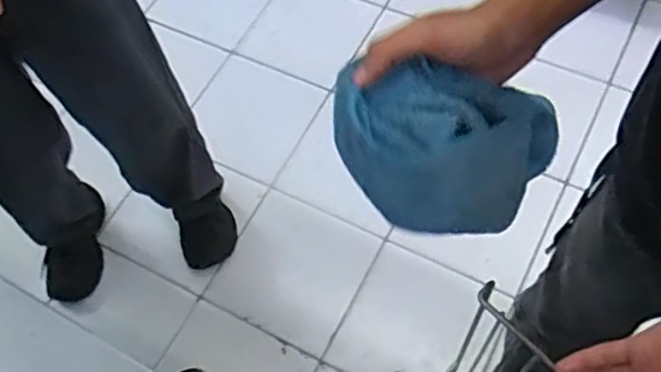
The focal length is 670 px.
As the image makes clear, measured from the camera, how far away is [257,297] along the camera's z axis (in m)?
1.459

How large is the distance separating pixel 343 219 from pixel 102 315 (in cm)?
57.1

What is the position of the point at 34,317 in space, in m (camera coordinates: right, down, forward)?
(-0.250, 0.111, 0.562)

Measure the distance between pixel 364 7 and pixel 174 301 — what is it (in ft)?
3.056

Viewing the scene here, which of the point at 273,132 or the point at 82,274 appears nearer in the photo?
the point at 82,274

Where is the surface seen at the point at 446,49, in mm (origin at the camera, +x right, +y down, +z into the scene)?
(81, -95, 466)

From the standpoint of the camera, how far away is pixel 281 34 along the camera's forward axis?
1817 millimetres

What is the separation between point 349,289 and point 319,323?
100 millimetres

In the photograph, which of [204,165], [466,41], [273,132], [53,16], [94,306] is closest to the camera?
[466,41]

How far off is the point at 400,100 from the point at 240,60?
4.517ft

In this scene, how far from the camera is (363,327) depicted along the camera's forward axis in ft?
4.637

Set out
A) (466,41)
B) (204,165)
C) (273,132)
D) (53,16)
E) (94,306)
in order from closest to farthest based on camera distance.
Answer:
(466,41)
(53,16)
(204,165)
(94,306)
(273,132)

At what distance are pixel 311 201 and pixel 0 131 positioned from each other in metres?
0.696

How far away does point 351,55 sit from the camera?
1.810m

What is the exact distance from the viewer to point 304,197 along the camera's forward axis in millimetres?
1586

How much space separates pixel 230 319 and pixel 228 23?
0.823 meters

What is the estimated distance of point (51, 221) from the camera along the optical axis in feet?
4.592

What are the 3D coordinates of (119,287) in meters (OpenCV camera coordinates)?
(-0.464, 0.223, 1.466)

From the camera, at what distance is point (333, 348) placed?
138.9 cm

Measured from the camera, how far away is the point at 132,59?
105.2 cm

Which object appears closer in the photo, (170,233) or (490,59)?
(490,59)

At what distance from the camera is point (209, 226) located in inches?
60.12

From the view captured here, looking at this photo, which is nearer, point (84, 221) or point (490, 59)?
point (490, 59)
